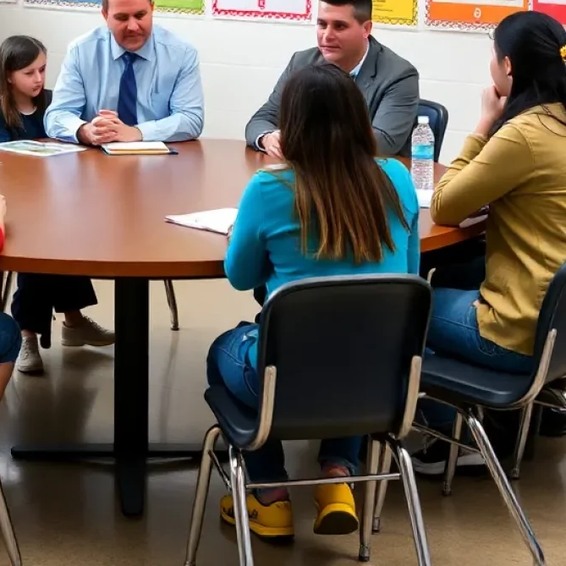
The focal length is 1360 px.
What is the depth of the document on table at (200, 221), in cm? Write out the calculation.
Edges: (164, 219), (235, 219)
True size ≈ 17.7 cm
Size in pixels = 235 - 164 = 71 px
Depth = focal length × true size / size in pixels = 1360 × 17.7 / 71 = 339.0 cm
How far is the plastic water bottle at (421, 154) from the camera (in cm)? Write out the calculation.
Edges: (422, 116), (421, 191)
True size ≈ 21.3 cm
Size in pixels = √((422 - 421)² + (191 - 116)²) = 75 px
Depth = focal length × true size / size in pixels = 1360 × 21.3 / 75 = 386.2 cm
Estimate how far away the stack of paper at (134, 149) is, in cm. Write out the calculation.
Edges: (101, 148), (171, 148)
True size ≈ 22.4 cm
Size in pixels = 171 - 101 = 70 px
Depth = focal length × true size / size in pixels = 1360 × 22.4 / 70 = 435.2 cm
